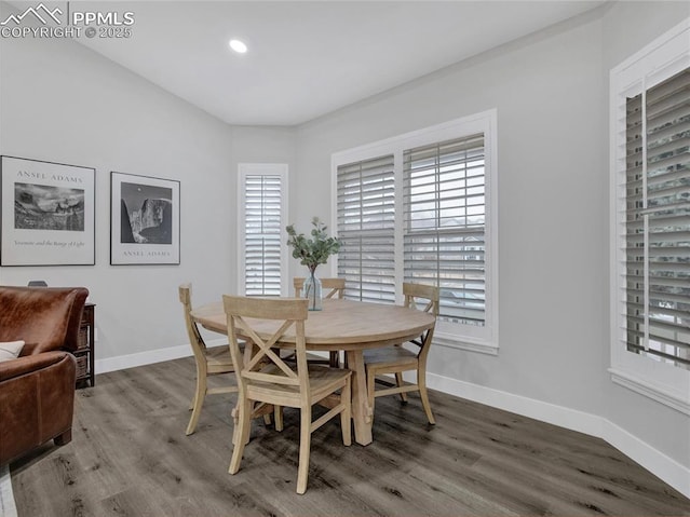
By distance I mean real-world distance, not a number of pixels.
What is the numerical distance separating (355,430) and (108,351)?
287 cm

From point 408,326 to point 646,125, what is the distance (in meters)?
1.72

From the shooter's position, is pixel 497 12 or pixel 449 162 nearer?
pixel 497 12

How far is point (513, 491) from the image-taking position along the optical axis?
6.17 feet

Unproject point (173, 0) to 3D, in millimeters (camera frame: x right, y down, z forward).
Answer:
(-1310, -1969, 2877)

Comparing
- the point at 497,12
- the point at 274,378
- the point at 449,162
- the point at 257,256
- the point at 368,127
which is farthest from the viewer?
the point at 257,256

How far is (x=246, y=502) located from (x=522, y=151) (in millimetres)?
2841

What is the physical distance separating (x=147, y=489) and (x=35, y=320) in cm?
137

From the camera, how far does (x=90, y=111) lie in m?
3.70

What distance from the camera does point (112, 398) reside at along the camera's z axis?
3114 millimetres

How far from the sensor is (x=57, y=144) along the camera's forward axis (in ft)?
11.5

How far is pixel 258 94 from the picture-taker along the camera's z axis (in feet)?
13.2

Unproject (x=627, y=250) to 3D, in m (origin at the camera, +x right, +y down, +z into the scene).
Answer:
(1.68, -0.04, 2.24)

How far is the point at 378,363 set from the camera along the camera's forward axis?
251 centimetres

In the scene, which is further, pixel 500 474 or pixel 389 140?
pixel 389 140

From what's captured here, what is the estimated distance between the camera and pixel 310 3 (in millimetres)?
2705

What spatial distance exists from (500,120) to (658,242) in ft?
4.66

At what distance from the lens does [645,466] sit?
2069 mm

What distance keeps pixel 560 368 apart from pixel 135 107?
4630 millimetres

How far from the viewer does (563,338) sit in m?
2.61

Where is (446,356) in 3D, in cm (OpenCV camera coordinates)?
(88, 85, 327)

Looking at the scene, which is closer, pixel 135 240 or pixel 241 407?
pixel 241 407

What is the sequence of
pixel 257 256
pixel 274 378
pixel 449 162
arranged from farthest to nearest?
pixel 257 256 → pixel 449 162 → pixel 274 378
